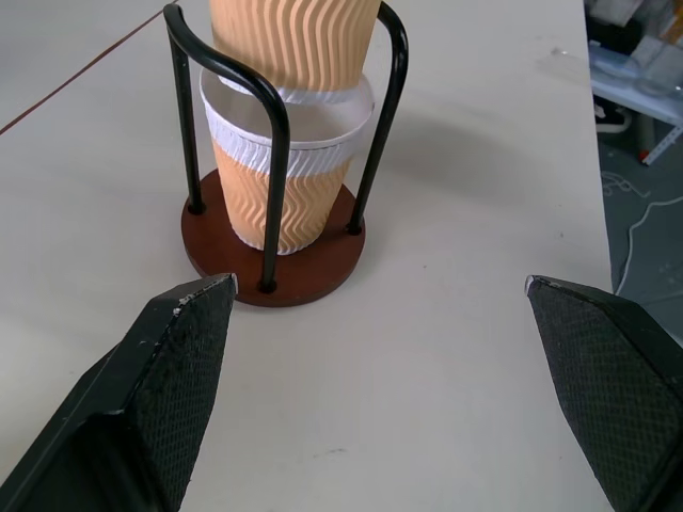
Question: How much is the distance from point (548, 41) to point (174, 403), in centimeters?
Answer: Around 52.3 centimeters.

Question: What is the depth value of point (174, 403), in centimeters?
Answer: I'd estimate 6.8 centimeters.

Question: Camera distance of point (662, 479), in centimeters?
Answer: I'd say 6.2 centimeters.

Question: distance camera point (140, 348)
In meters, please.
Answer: Roughly 0.064 meters.

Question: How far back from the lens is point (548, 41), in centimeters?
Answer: Looks like 44.8 centimeters.

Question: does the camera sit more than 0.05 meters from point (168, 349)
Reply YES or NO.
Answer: YES

